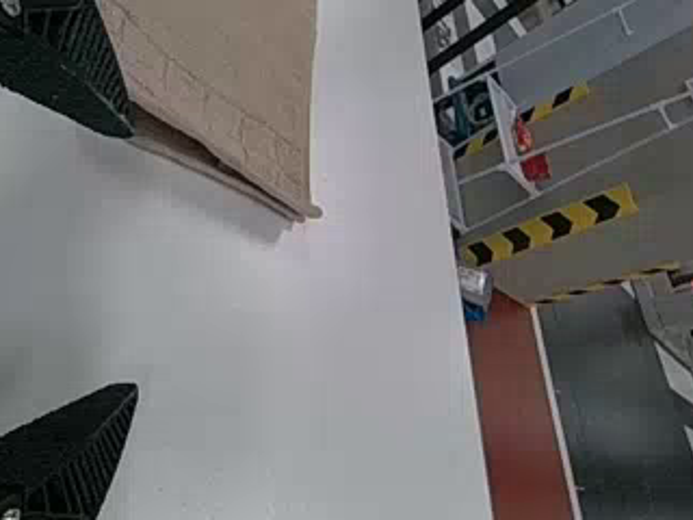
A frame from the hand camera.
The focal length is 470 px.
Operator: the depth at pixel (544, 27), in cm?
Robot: 250.1 cm
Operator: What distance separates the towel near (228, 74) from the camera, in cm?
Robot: 31.2 cm
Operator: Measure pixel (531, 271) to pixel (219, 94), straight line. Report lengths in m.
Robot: 2.450 m
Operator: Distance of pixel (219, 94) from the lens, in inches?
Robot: 11.7 in
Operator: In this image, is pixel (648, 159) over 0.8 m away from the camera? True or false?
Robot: true
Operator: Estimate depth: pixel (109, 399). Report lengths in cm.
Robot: 16.9 cm
